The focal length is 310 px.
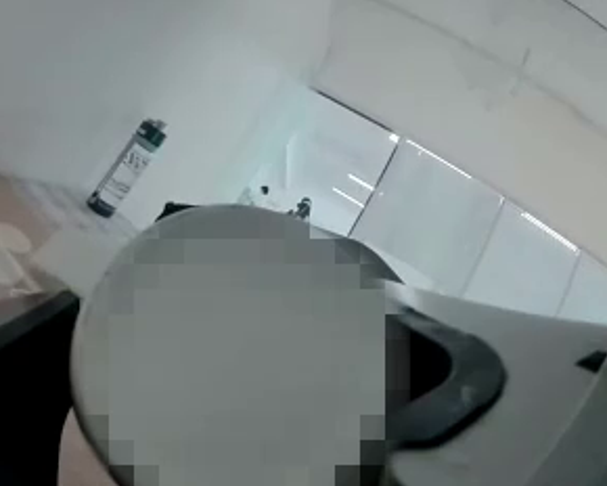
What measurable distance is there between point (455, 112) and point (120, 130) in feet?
9.05

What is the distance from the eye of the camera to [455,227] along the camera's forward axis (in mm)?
2984

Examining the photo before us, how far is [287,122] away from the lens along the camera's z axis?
7.586 feet

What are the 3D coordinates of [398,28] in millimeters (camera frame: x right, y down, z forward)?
(932, -1744, 2337)

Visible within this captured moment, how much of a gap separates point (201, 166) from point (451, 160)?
2.26 metres

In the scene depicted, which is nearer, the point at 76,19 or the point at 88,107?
the point at 76,19

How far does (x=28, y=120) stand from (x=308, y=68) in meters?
2.05

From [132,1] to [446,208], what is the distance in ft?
9.90

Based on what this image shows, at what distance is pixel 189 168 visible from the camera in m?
1.21

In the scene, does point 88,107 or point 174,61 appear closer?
point 88,107

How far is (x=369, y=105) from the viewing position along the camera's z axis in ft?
8.37

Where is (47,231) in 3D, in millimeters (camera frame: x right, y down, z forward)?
(-381, 10, 389)

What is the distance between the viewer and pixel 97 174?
0.67 metres

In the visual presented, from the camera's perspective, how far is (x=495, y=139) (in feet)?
8.70

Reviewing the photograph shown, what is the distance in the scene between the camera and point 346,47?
237.7 centimetres

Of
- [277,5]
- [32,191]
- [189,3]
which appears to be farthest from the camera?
[277,5]

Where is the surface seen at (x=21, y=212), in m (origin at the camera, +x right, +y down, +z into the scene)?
(-0.418, -0.014, 0.365)

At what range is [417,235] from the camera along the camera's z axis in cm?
301.8

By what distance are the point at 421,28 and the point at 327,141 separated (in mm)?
1324

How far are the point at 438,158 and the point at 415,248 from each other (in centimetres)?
82.9

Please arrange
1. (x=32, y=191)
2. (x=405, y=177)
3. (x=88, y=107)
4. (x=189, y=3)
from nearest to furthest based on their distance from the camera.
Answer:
(x=32, y=191) → (x=88, y=107) → (x=189, y=3) → (x=405, y=177)

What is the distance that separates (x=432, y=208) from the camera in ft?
9.68

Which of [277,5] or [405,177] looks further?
[405,177]
